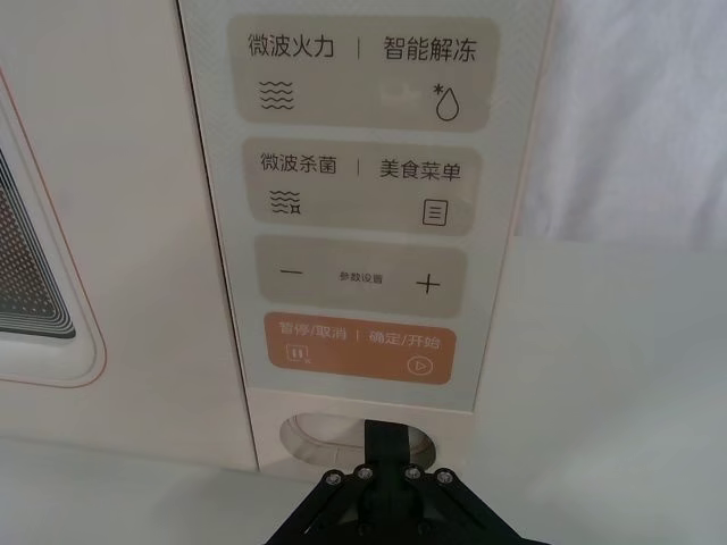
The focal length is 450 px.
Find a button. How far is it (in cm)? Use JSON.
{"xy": [394, 278], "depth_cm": 12.4}
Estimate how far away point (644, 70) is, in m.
0.395
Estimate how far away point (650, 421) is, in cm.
22.9
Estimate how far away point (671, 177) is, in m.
0.435
